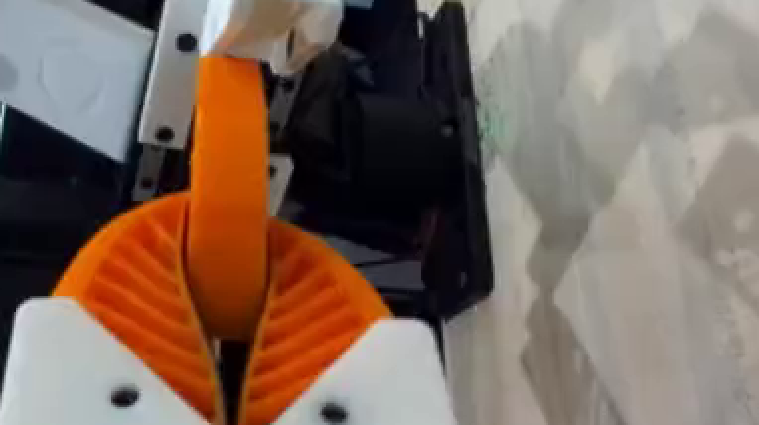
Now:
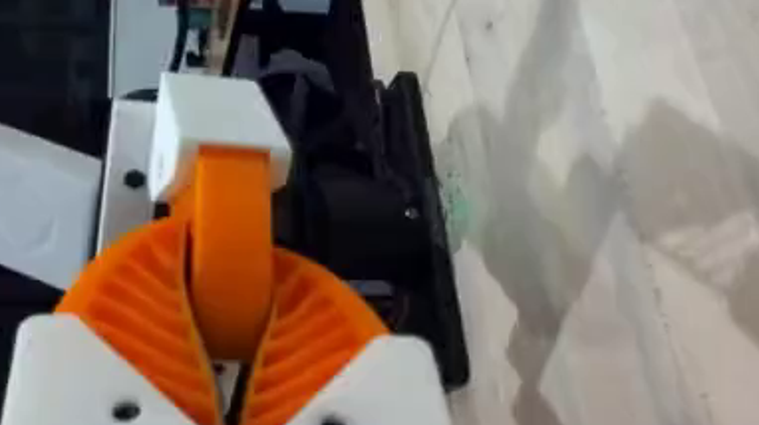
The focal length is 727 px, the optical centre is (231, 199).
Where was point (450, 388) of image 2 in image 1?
[475, 308]
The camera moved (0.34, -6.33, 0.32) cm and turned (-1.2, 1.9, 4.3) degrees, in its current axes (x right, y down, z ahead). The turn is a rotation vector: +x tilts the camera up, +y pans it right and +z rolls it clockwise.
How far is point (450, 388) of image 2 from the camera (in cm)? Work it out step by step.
Match in image 1: (475, 308)
Lens distortion: small
With the camera's turn undone = (475, 308) rotated by (1.2, -1.9, -4.3) degrees = (455, 274)
Disparity in y = 274 - 388 = -114 px
Pixels from centre = 274 - 199 = 75 px
Depth = (focal length * move down - pixels from centre * move ahead) / disparity = (727 * (-6.33) - 75 * 0.32) / (-114) = (-4601.91 - 24) / (-114) = -4625.91 / (-114) = 40.6 cm
